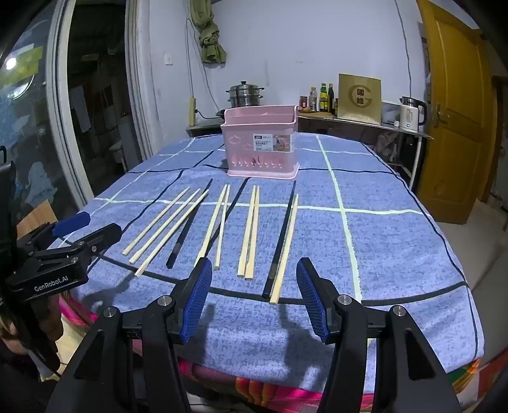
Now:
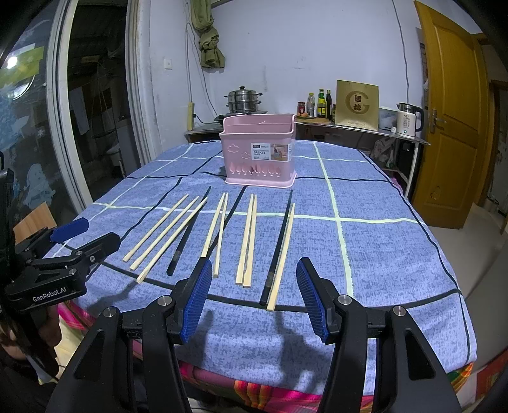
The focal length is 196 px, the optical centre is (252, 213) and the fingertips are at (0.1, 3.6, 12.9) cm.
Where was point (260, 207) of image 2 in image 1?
[262, 199]
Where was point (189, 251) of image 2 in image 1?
[189, 243]
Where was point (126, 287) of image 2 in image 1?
[125, 281]
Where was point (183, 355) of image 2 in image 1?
[181, 351]
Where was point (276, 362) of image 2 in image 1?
[279, 358]
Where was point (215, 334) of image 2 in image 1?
[215, 328]
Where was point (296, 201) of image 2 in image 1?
[299, 192]
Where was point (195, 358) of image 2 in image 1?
[194, 355]
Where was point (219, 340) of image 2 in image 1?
[219, 335]
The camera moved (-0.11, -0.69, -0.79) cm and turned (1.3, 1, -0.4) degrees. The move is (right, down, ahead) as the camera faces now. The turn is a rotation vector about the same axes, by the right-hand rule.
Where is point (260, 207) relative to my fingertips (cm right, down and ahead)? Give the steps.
Match in image 1: (262, 199)
Lens distortion: small
Corrected for the turn = (262, 199) rotated by (-1.3, -1, 0.4) degrees = (259, 204)
Shift in y = 204 − 207 = -3 px, too small to triangulate
Estimated depth ≈ 32.4 cm
Right of the camera ≈ 1.2 cm
Down from the camera ≈ -0.9 cm
Offset = (right, down, depth) − fingertips = (1.2, -0.9, 32.4) − (0.1, 3.6, 12.9) = (1.1, -4.5, 19.5) cm
Would closing now pinch that exact spot? no
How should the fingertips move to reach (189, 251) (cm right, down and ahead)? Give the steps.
Match in image 1: (189, 243)
Lens distortion: small
Corrected for the turn = (189, 243) rotated by (-1.3, -1, 0.4) degrees = (185, 247)
Shift in x = 185 − 189 = -4 px, too small to triangulate
Estimated depth ≈ 24.6 cm
Right of the camera ≈ -8.4 cm
Down from the camera ≈ 5.1 cm
Offset = (right, down, depth) − fingertips = (-8.4, 5.1, 24.6) − (0.1, 3.6, 12.9) = (-8.5, 1.5, 11.7) cm
Would closing now pinch that exact spot? no
